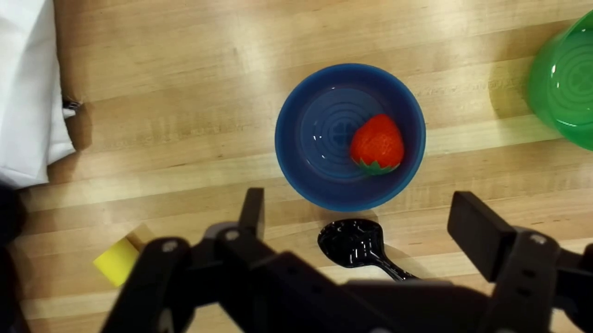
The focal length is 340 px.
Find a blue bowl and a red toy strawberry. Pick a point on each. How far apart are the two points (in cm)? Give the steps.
Blue bowl: pixel (349, 93), depth: about 29.6 cm
Red toy strawberry: pixel (377, 142), depth: about 27.1 cm
Difference across the image: about 4.9 cm
Depth difference = 29.6 - 27.1 = 2.5 cm
Straight-line distance = sqrt(difference across the image^2 + depth difference^2) = sqrt(4.9^2 + 2.5^2) = 5.5 cm
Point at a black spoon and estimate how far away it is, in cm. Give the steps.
Position in the image: (350, 237)
Edges: (365, 265), (377, 223)
Span in pixels = sqrt((377 - 365)^2 + (265 - 223)^2) = 44 px
True span: about 4.5 cm
Distance from the camera = focal length * true span / span in pixels = 340 * 4.5 / 44 = 34.8 cm
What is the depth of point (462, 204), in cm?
14.9
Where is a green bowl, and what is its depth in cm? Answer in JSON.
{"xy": [561, 75], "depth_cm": 30.2}
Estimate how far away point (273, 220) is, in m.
0.35
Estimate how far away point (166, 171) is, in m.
0.35
